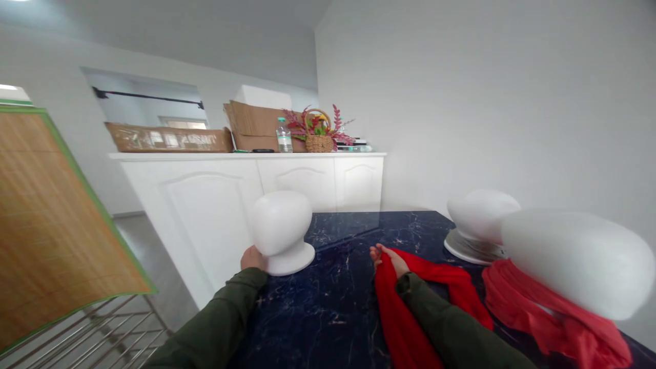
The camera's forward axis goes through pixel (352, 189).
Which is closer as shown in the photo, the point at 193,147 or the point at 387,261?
the point at 387,261

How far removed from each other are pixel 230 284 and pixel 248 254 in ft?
0.415

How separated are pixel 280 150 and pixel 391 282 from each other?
0.860m

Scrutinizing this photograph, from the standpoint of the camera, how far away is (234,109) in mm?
697

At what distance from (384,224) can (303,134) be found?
741 millimetres

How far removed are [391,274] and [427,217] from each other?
58.4 centimetres

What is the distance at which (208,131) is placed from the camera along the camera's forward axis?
2.067 ft

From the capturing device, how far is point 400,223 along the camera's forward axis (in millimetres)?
773

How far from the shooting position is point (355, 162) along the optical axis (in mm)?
1038

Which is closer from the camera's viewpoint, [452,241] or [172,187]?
[452,241]

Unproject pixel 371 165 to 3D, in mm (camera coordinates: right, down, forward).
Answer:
(135, -225, 1125)

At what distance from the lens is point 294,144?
90.7cm

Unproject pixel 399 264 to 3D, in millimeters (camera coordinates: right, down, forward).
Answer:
(110, 234, 381)

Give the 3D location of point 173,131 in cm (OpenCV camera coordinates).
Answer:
(-65.6, -28.2, 59.1)

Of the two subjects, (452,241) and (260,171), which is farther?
(260,171)

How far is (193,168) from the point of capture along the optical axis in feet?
2.122

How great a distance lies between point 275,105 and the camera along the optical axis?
2.641 ft

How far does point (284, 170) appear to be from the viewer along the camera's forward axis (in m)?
0.819

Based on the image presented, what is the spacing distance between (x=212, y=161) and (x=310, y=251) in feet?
2.061

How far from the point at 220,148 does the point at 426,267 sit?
0.942 meters

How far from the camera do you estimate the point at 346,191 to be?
1.086 metres

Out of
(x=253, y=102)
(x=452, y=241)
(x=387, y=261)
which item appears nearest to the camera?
(x=387, y=261)

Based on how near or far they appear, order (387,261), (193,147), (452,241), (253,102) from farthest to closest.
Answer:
(253,102) > (193,147) > (452,241) > (387,261)
